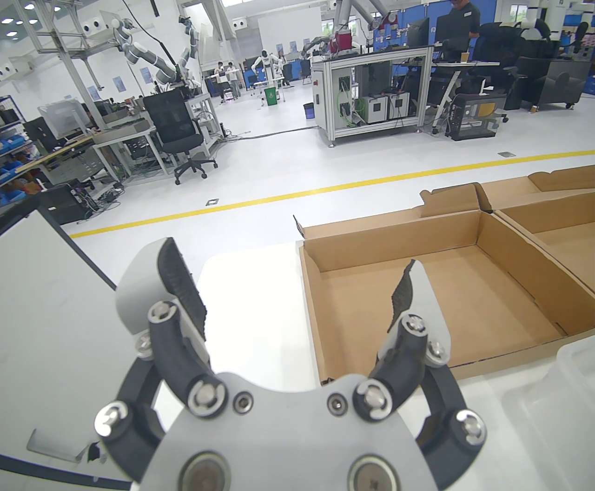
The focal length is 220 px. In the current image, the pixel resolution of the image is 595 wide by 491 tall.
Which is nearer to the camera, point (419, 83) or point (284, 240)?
point (284, 240)

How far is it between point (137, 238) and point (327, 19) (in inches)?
243.34

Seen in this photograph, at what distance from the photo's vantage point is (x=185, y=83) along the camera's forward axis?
3.161 metres

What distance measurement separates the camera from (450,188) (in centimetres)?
45.4

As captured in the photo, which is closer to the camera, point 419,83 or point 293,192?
point 293,192

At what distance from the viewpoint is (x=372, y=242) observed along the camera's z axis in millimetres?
385

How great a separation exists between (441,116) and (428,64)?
0.677 meters

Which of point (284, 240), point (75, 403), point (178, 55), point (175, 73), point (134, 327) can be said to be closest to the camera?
point (134, 327)

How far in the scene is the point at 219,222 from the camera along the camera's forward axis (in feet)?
6.569

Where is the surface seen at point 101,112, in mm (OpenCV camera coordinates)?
(-3187, -2301, 3511)

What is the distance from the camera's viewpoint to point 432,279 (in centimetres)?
35.0

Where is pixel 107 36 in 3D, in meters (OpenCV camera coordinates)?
(-2.728, -3.168, 2.953)

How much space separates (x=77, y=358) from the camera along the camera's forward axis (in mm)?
398

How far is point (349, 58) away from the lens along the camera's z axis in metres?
2.355

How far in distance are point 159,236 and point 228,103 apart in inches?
214.69

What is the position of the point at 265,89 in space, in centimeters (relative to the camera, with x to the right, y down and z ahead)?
(-62.2, -404.4, 552.3)

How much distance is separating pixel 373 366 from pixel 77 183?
380.5 cm

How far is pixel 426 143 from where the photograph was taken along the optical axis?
248.9 cm

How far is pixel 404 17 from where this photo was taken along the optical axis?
8.717 feet

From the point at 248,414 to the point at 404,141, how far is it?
10.591 ft

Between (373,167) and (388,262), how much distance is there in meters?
2.177

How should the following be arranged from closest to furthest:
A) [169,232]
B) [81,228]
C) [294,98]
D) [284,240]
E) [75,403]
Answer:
[75,403] → [284,240] → [169,232] → [81,228] → [294,98]

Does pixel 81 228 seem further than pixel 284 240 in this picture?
Yes
